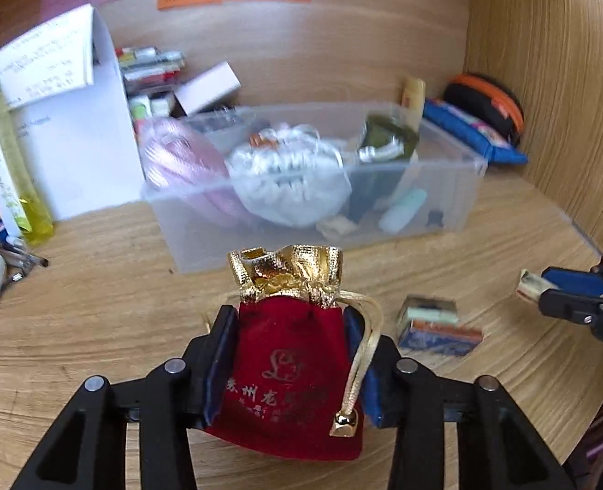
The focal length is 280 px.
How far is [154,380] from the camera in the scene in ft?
0.220

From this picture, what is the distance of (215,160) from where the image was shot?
0.166m

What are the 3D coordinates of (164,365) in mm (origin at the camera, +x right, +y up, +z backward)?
(-42, -38, -75)

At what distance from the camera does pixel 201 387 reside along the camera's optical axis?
2.76 inches

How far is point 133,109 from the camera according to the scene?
224 millimetres

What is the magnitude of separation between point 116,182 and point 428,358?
325 millimetres

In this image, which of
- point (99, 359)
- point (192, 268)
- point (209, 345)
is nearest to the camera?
point (209, 345)

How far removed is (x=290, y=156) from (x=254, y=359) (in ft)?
0.426

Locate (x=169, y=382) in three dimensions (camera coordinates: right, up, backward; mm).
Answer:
(-37, -39, -67)

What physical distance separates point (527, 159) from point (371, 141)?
359mm

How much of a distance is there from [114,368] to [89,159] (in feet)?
0.710

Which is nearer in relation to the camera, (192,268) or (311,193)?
(311,193)

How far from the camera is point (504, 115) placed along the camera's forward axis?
0.311m

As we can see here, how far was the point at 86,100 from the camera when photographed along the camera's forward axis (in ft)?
0.608

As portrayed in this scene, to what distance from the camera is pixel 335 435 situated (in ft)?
0.275

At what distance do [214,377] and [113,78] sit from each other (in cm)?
26.2

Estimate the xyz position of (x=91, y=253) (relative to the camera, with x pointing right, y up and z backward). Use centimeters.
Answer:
(-19.3, -0.9, -21.0)

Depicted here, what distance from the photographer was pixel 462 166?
0.188 meters

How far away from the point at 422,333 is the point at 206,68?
1.266ft

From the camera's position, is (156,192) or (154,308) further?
(154,308)

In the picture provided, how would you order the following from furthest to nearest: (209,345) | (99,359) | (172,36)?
1. (172,36)
2. (99,359)
3. (209,345)

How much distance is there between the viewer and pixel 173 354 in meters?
0.150

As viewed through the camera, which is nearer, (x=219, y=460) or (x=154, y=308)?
(x=219, y=460)
